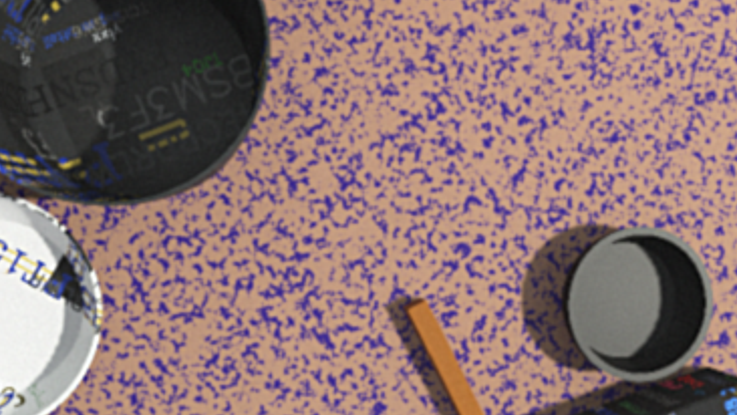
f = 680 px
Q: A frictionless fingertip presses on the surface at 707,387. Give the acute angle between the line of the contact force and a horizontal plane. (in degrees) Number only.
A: 2
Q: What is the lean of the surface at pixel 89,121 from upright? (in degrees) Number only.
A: 90
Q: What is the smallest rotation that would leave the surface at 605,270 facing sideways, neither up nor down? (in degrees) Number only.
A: 90
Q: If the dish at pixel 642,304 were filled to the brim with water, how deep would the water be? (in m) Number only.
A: 0.015
